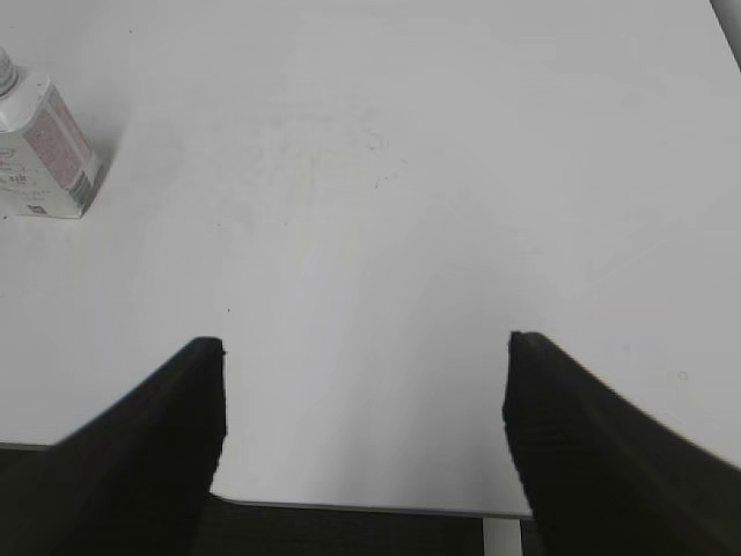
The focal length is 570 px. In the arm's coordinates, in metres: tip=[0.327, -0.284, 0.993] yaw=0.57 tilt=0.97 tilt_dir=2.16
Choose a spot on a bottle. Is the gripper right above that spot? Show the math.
Bottle: at (41, 152)
Where the gripper would land: (369, 517)
Gap right in the picture ≈ -0.205 m
Gap up in the picture ≈ 0.208 m
Picture right, in the arm's axes = (cos(yaw), sin(yaw)) = (cos(0.57), sin(0.57)) = (0.842, 0.540)
Picture up, in the arm's axes = (-sin(yaw), cos(yaw)) = (-0.540, 0.842)
Move = gap right * picture right + gap up * picture up = -0.205 * (0.842, 0.540) + 0.208 * (-0.540, 0.842) = (-0.285, 0.064) m
New position = tip + move = (0.327, -0.284) + (-0.285, 0.064) = (0.042, -0.220) m
Length of the move = sqrt((-0.285)^2 + 0.064^2) = 0.292 m
Lined up (within 0.02 m)? 0.292 >= 0.02, so no
